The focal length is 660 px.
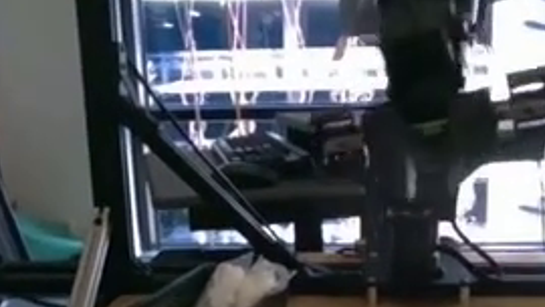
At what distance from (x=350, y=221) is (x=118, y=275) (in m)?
0.476

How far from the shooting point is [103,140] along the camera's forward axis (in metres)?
0.790

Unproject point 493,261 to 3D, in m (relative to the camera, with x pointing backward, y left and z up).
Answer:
(-0.783, -0.275, -0.134)

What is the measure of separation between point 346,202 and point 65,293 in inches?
19.45

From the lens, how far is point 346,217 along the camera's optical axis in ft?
3.737

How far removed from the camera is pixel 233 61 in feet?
11.998

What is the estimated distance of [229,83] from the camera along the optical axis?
3675 millimetres

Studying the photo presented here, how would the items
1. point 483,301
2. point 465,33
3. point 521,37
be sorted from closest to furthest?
1. point 465,33
2. point 483,301
3. point 521,37

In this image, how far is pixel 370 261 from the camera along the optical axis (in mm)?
785

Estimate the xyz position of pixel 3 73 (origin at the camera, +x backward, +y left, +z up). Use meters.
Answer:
(-3.549, 1.358, 0.394)

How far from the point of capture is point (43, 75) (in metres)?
3.511

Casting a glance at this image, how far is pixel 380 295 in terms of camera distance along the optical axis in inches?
29.56

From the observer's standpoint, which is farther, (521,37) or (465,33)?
(521,37)

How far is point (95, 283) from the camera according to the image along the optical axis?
755 mm

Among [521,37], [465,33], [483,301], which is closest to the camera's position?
[465,33]

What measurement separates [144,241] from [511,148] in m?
0.515

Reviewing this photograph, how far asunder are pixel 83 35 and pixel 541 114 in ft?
1.701

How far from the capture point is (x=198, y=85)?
12.186 feet

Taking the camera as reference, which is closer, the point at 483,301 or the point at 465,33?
the point at 465,33

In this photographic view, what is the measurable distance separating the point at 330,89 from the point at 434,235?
2.847 meters

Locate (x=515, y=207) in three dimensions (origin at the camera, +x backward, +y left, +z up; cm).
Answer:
(-290.2, -111.8, -24.3)

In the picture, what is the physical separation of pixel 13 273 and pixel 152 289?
195 millimetres

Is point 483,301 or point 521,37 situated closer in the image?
point 483,301
